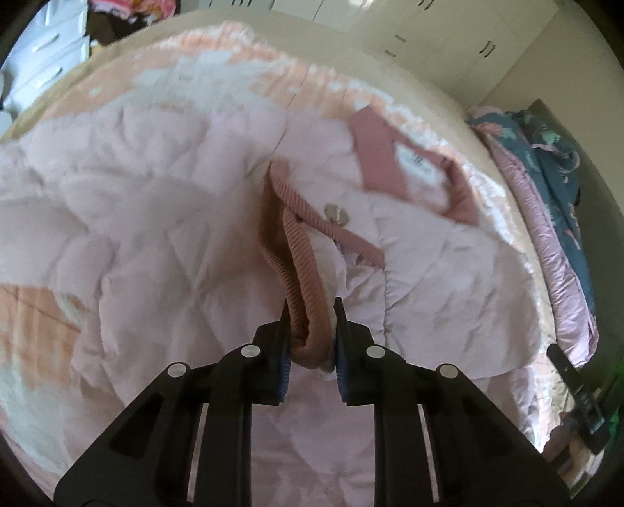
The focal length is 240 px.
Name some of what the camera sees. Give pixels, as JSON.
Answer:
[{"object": "round snap button", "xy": [336, 213]}]

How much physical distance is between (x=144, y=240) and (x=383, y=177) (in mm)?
224

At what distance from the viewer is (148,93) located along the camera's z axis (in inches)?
7.95

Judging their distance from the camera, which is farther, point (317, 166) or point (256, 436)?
point (317, 166)

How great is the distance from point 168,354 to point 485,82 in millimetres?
3071

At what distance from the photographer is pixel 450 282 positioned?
0.182 m

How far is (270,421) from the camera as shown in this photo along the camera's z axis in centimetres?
10.7

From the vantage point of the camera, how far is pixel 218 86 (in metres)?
0.258

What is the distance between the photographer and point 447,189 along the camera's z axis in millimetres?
316

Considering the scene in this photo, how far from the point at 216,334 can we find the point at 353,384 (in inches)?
3.27

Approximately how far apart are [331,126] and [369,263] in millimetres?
180

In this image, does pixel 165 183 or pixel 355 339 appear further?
pixel 165 183

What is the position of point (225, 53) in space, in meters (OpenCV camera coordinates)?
(-0.158, -0.354, 0.307)

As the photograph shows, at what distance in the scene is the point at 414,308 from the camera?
0.159 m

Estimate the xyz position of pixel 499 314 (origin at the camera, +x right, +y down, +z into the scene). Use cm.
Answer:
(20.4, 7.3, 19.5)

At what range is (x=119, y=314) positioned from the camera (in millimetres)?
98

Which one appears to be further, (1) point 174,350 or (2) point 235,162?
(2) point 235,162

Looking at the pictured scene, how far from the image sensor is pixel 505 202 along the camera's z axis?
537 millimetres
